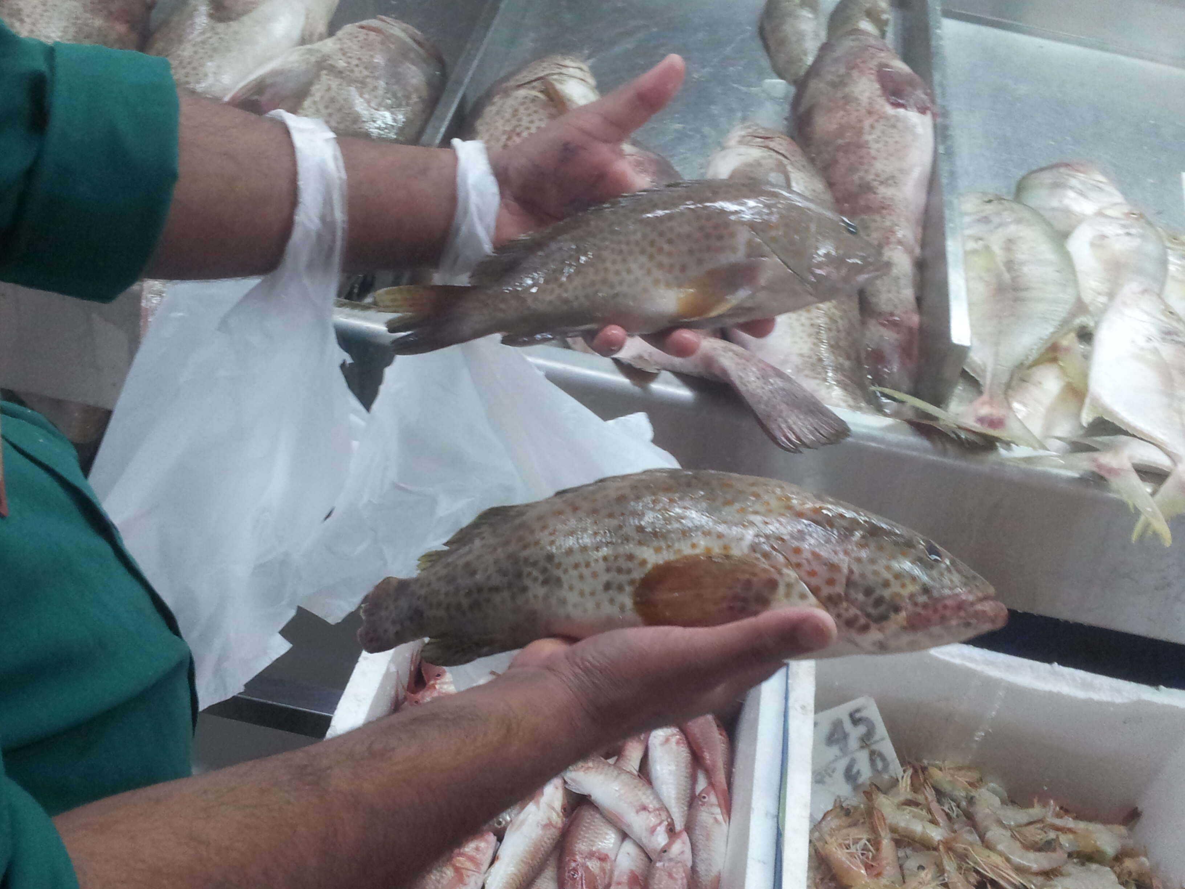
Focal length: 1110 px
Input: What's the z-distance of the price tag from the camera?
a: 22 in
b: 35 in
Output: b
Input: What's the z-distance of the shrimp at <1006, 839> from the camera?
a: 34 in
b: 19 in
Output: a
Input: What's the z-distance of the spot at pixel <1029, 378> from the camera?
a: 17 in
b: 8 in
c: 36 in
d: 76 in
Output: c
